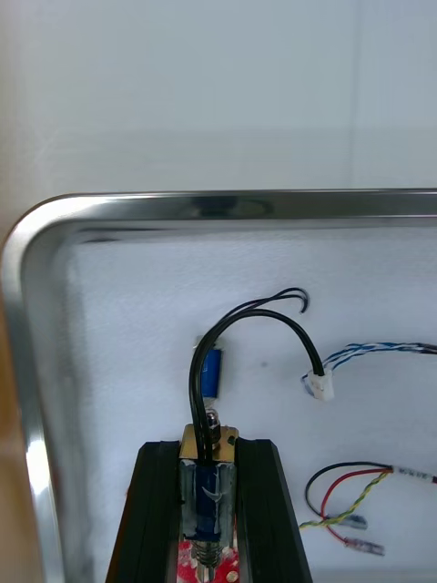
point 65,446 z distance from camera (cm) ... 19.4
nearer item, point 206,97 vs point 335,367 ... point 206,97
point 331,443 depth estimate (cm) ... 20.6
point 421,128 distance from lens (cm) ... 17.1
